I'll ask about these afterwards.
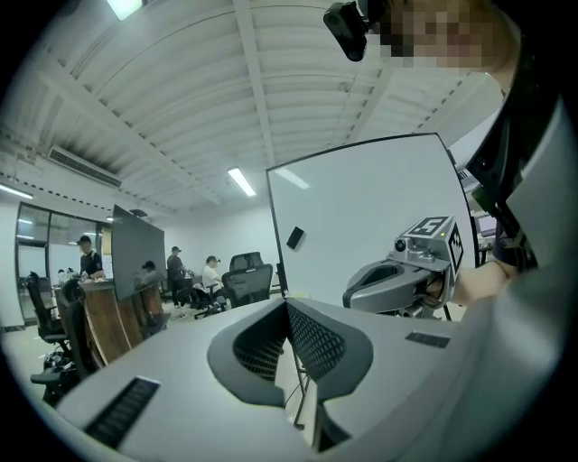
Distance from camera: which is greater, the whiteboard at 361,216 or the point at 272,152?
point at 272,152

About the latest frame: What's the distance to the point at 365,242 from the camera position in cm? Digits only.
63.2

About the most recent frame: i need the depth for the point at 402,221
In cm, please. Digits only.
57.8

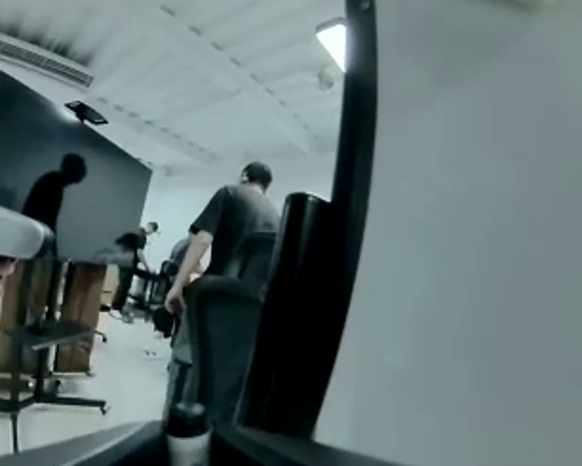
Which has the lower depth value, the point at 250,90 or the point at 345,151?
point at 345,151

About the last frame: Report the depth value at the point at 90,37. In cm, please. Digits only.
196.6

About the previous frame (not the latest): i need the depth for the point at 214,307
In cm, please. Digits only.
226.0

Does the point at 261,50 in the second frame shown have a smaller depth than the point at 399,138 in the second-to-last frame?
nope

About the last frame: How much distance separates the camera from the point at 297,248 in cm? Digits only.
13.4

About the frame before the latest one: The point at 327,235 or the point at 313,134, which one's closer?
point at 327,235

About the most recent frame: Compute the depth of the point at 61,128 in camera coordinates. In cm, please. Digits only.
102.0

